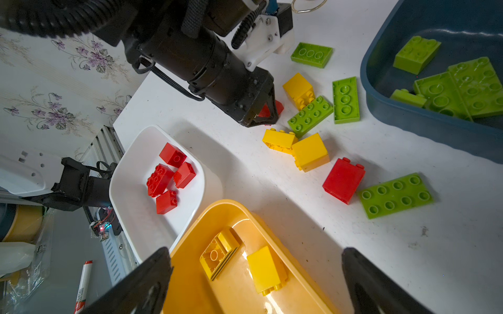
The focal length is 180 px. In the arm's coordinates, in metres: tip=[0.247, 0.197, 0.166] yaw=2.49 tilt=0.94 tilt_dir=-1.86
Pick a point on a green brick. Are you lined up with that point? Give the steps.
Green brick: pixel (400, 194)
Going straight down, the gripper lands at: (308, 241)
Error right in the picture ≈ 0.107 m
Error up in the picture ≈ 0.045 m
Picture right, in the arm's axes = (cos(yaw), sin(yaw)) = (cos(2.49), sin(2.49)) = (-0.795, 0.606)
Picture up, in the arm's axes = (-sin(yaw), cos(yaw)) = (-0.606, -0.795)
Move = error right × picture right + error up × picture up = 0.107 × (-0.795, 0.606) + 0.045 × (-0.606, -0.795) = (-0.112, 0.029) m
New position = tip + move = (0.247, 0.197) + (-0.112, 0.029) = (0.135, 0.226) m
Length of the move = √((-0.112)² + 0.029²) = 0.116 m
Lined up (within 0.02 m)? 0.116 ≥ 0.02, so no
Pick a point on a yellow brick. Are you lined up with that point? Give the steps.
Yellow brick: pixel (297, 87)
Going straight down, the gripper lands at: (308, 241)
Error right in the picture ≈ 0.015 m (measured parallel to the ground, though from here the point appears left of the landing spot)
Error up in the picture ≈ 0.204 m
Picture right, in the arm's axes = (cos(yaw), sin(yaw)) = (cos(2.49), sin(2.49)) = (-0.795, 0.606)
Picture up, in the arm's axes = (-sin(yaw), cos(yaw)) = (-0.606, -0.795)
Move = error right × picture right + error up × picture up = 0.015 × (-0.795, 0.606) + 0.204 × (-0.606, -0.795) = (-0.136, -0.153) m
New position = tip + move = (0.247, 0.197) + (-0.136, -0.153) = (0.111, 0.044) m
Length of the move = √((-0.136)² + (-0.153)²) = 0.205 m
Lined up (within 0.02 m)? 0.205 ≥ 0.02, so no
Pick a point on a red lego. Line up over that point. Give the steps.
Red lego: pixel (346, 174)
Going straight down, the gripper lands at: (308, 241)
Error right in the picture ≈ 0.057 m
Error up in the picture ≈ 0.067 m
Picture right, in the arm's axes = (cos(yaw), sin(yaw)) = (cos(2.49), sin(2.49)) = (-0.795, 0.606)
Picture up, in the arm's axes = (-sin(yaw), cos(yaw)) = (-0.606, -0.795)
Move = error right × picture right + error up × picture up = 0.057 × (-0.795, 0.606) + 0.067 × (-0.606, -0.795) = (-0.086, -0.019) m
New position = tip + move = (0.247, 0.197) + (-0.086, -0.019) = (0.161, 0.178) m
Length of the move = √((-0.086)² + (-0.019)²) = 0.088 m
Already lined up (within 0.02 m)? 0.088 ≥ 0.02, so no
